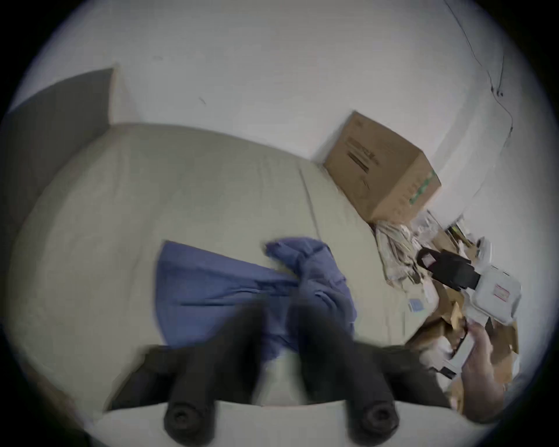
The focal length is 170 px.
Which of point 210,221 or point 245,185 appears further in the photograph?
point 245,185

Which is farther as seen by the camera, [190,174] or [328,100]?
[328,100]

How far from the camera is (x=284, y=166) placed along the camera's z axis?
848 millimetres

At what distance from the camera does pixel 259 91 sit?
72.6cm

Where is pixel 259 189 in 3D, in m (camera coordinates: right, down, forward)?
(-0.074, -0.128, 0.596)

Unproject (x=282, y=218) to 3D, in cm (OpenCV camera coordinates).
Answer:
(0.8, -1.8, 53.5)

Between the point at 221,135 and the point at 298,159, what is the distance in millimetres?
512

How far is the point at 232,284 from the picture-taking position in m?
0.317

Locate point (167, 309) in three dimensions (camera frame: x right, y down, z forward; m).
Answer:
(-0.198, 0.151, 0.224)

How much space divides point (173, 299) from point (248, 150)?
0.790 meters

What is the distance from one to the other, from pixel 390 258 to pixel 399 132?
121.0 centimetres

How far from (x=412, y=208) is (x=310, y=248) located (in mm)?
921

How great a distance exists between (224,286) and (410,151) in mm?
935

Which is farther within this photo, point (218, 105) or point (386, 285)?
point (218, 105)

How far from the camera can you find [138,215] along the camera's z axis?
311 mm

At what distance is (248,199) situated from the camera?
0.530 m

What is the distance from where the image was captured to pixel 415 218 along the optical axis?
39.87 inches

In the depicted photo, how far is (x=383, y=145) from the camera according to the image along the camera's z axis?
28.88 inches

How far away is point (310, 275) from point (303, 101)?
98.3cm

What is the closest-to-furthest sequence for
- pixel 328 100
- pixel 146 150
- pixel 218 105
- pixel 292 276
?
pixel 292 276
pixel 146 150
pixel 218 105
pixel 328 100

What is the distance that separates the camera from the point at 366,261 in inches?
22.86

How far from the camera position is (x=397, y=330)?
0.391m

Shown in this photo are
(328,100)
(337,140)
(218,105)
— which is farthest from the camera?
(337,140)
